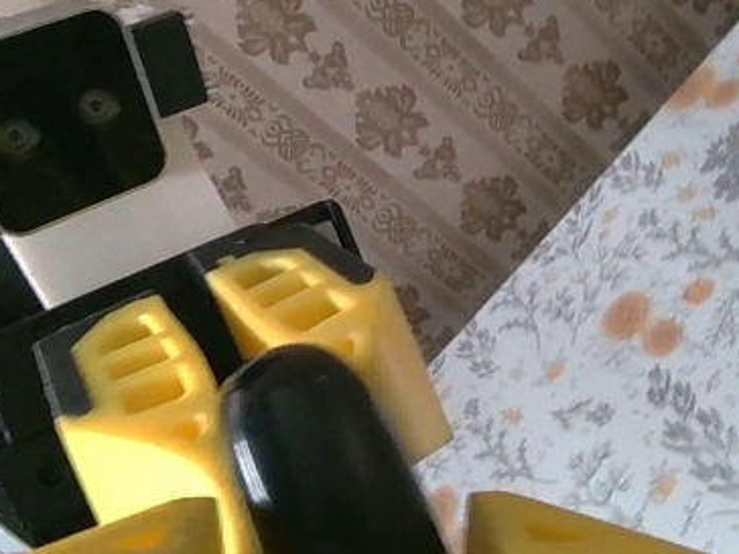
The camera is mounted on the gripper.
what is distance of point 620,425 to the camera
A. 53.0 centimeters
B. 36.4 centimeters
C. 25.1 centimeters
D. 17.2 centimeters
A
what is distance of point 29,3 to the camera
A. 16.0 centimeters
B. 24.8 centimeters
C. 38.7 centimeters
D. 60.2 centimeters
D
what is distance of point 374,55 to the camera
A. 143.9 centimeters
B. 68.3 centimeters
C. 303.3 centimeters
B
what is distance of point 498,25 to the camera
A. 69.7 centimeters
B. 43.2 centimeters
A
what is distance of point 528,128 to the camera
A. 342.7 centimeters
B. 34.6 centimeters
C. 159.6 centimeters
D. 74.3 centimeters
D
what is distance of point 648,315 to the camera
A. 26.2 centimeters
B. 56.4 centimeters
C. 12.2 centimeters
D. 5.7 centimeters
B
